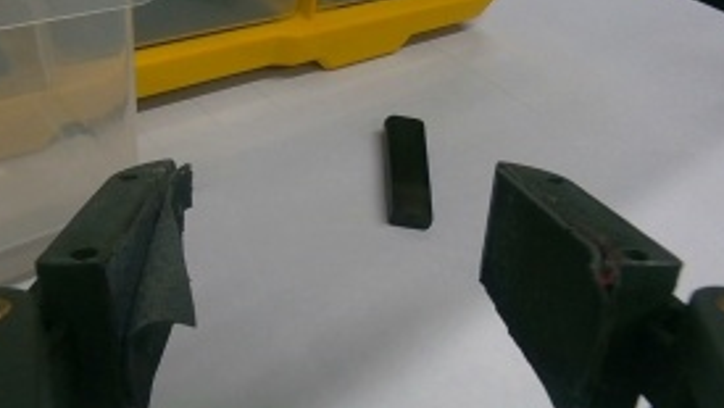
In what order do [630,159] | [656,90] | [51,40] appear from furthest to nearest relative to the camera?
[656,90] → [630,159] → [51,40]

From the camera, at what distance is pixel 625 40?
40.4 centimetres

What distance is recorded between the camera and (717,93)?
14.70 inches

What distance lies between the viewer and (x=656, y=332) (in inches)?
3.17

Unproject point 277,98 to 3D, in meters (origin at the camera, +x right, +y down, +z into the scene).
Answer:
(-0.039, -0.048, 0.264)

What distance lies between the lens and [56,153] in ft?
0.466

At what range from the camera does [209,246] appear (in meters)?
0.191

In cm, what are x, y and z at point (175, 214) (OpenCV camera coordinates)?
(-3.5, 0.2, 10.4)

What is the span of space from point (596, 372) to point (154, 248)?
7.1cm

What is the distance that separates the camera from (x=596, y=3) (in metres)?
0.445

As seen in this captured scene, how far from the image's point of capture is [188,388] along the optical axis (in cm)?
15.1

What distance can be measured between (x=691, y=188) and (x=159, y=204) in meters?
0.268

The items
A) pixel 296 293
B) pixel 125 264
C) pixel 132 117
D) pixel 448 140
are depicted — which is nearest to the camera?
pixel 125 264

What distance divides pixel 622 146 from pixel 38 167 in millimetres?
267

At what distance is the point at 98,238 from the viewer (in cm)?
7.8

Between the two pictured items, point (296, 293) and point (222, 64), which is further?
point (222, 64)

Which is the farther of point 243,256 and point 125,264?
point 243,256

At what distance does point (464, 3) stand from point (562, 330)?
28.1 cm

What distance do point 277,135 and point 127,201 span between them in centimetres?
15.6

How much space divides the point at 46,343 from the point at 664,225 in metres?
0.257

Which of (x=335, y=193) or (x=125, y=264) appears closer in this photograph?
(x=125, y=264)

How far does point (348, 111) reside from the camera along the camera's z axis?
27.0cm

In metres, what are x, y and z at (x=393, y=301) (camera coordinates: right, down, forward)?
(0.010, 0.033, 0.191)
